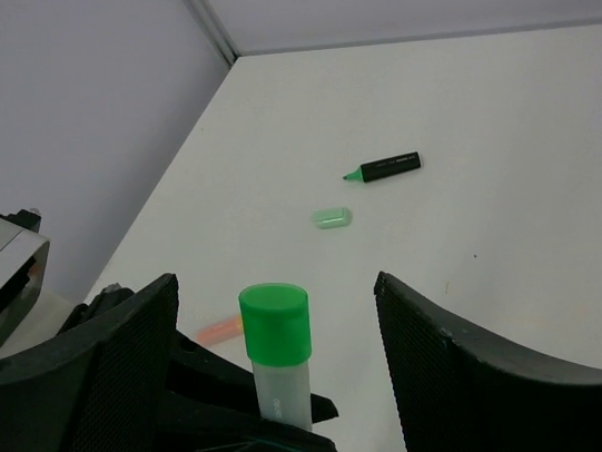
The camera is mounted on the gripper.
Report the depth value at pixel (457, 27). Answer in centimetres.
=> About 67.6 cm.
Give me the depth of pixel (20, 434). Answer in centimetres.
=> About 5.9 cm.
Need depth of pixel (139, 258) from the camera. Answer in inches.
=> About 26.4 in.
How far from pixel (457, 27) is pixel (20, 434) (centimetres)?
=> About 75.6 cm.
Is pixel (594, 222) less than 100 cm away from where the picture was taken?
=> Yes.
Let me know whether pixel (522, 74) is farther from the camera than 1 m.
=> No.
